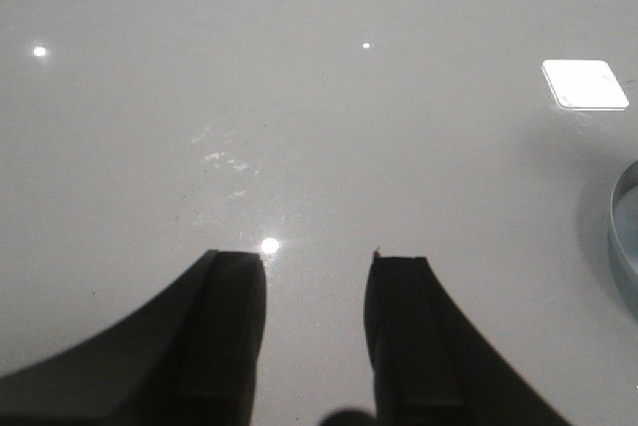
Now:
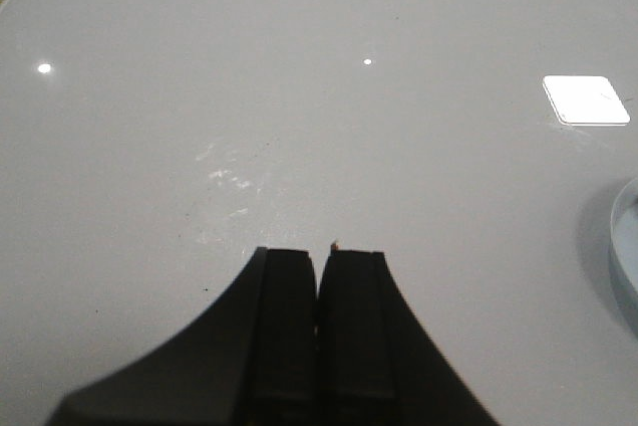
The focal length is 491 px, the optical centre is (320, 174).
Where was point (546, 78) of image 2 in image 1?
[545, 63]
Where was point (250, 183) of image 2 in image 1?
[247, 165]
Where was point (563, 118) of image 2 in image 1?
[562, 102]
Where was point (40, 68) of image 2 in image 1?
[35, 52]
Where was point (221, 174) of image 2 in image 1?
[217, 156]
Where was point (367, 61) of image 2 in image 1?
[366, 45]
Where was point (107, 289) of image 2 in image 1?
[104, 271]
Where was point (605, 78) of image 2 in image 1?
[605, 63]
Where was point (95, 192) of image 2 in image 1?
[91, 174]
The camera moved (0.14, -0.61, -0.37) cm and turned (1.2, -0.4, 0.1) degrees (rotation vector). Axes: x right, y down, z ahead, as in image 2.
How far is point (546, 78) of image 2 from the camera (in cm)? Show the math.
Match in image 1: (545, 63)
Lens distortion: small
With the camera's turn undone = (545, 63) rotated by (-1.2, 0.4, -0.1) degrees = (548, 73)
Disparity in y = 73 - 78 = -5 px, too small to triangulate
Depth ≈ 52.0 cm
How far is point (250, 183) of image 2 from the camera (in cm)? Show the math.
Match in image 1: (247, 165)
Lens distortion: small
With the camera's turn undone = (247, 165) rotated by (-1.2, 0.4, -0.1) degrees = (251, 175)
Disparity in y = 175 - 183 = -8 px, too small to triangulate
Depth ≈ 41.7 cm
